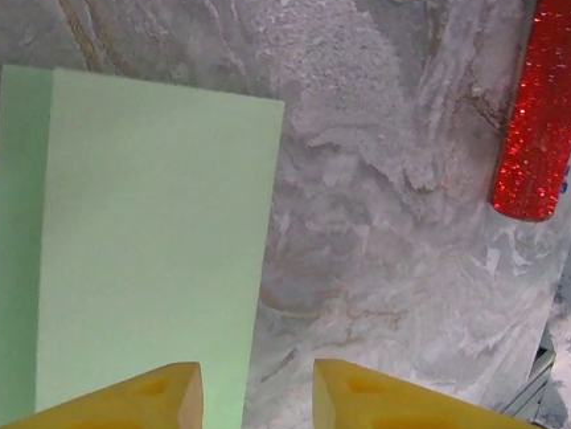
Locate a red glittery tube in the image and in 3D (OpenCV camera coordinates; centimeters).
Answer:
(565, 48), at (15.8, -9.4, 30.0)

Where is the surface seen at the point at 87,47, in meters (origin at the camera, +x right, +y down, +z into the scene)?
(-0.051, -0.043, 0.129)

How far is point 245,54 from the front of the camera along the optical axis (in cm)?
16.8

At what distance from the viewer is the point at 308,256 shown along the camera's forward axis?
230 millimetres

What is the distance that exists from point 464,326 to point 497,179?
12.5 cm

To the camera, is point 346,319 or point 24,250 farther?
point 346,319

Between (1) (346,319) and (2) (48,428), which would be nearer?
(2) (48,428)

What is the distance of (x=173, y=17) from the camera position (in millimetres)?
145

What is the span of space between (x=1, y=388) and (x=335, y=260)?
0.503 ft

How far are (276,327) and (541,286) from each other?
1.358 ft

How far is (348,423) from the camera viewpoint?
0.070 m

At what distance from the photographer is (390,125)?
0.246 meters

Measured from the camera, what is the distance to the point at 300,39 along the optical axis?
0.606 feet

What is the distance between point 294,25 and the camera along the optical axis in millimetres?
181

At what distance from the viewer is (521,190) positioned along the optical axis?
0.339m

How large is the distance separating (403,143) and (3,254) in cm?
19.4

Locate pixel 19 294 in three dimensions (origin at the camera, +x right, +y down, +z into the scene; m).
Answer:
(-0.064, 0.019, 0.121)
